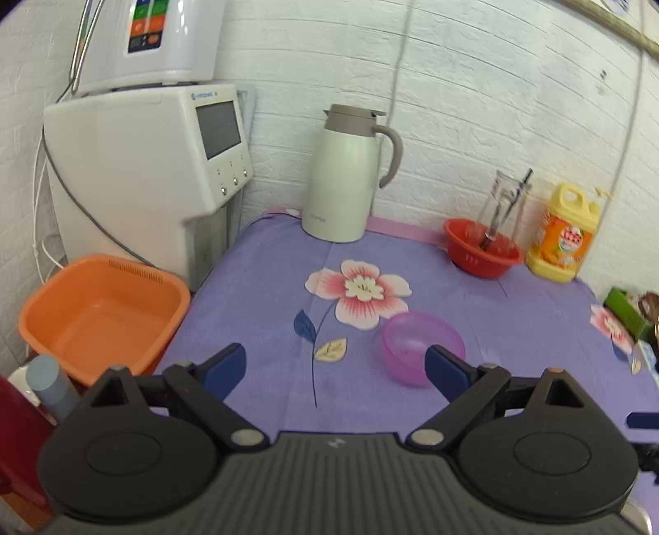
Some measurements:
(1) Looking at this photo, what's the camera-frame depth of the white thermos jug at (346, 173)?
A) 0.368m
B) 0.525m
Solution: B
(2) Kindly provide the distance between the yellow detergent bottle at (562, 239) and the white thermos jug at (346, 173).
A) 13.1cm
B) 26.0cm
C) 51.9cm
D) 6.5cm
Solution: C
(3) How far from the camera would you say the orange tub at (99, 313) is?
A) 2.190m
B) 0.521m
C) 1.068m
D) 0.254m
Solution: B
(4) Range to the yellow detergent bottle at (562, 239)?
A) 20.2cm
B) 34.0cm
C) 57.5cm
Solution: C
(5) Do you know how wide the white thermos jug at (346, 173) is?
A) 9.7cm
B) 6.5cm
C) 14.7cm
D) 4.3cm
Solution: C
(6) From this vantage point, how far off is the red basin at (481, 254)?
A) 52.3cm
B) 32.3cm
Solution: A
